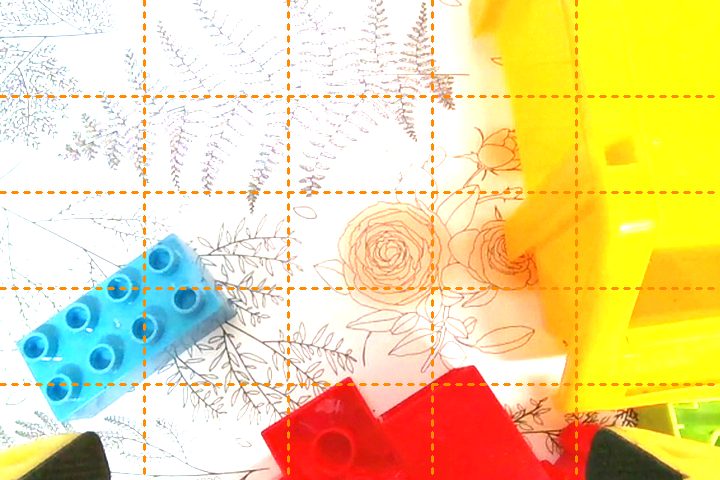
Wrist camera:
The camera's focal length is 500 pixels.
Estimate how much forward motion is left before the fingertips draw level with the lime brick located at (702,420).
0.044 m forward.
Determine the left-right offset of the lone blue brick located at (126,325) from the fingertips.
Best guess: 0.070 m to the left.
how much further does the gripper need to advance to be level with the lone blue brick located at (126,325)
Roughly 0.068 m.
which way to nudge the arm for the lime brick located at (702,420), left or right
Looks like right.
